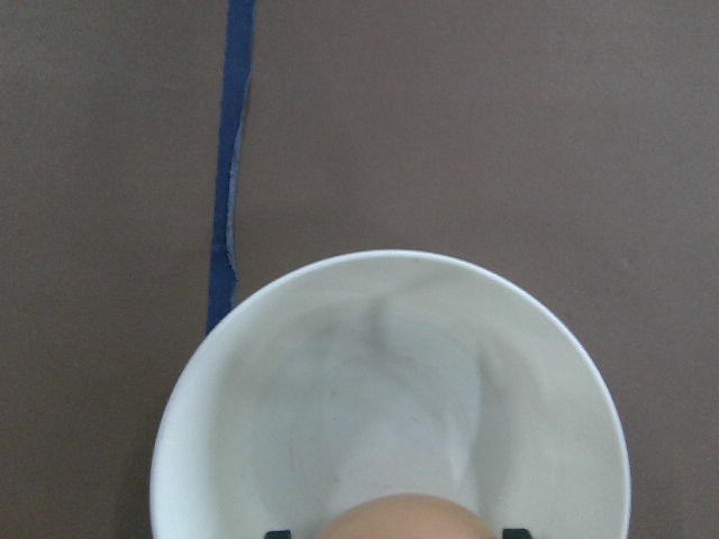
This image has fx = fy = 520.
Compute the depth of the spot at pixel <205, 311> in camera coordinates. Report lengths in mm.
about 179 mm
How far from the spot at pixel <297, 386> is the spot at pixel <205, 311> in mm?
about 41 mm
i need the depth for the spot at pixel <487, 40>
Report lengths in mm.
about 189 mm
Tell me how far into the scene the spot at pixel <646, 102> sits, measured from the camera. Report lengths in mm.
about 190 mm
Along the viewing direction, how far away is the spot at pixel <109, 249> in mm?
about 180 mm
